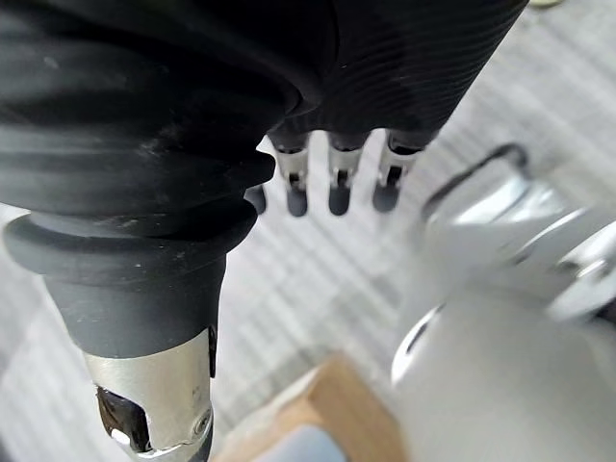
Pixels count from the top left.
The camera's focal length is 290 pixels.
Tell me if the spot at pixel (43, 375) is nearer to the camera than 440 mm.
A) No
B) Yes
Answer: A) No
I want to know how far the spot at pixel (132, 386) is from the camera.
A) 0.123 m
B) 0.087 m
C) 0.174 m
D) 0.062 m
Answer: D) 0.062 m
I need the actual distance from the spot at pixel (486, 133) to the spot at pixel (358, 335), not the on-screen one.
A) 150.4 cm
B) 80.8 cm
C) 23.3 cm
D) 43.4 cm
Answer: D) 43.4 cm
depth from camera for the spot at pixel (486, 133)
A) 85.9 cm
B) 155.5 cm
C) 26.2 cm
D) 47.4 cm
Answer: D) 47.4 cm
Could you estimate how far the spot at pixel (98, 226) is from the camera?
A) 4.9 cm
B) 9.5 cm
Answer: A) 4.9 cm
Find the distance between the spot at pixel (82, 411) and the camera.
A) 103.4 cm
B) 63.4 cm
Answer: A) 103.4 cm
